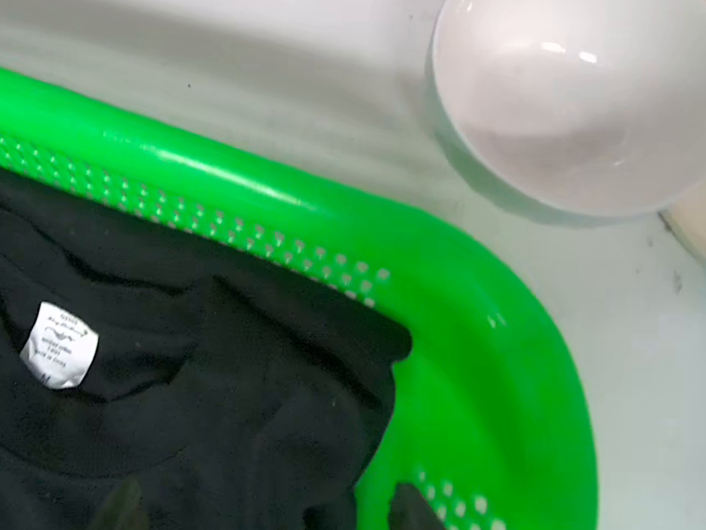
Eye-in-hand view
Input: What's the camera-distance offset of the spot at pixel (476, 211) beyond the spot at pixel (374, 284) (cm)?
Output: By about 8.4 cm.
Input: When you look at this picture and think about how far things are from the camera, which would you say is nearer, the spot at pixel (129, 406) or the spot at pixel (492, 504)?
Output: The closer one is the spot at pixel (492, 504).
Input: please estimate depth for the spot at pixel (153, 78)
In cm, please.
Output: Its depth is about 27.4 cm.
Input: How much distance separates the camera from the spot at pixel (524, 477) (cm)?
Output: About 17.3 cm.
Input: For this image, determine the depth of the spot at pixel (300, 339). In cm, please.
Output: It's about 21.4 cm away.
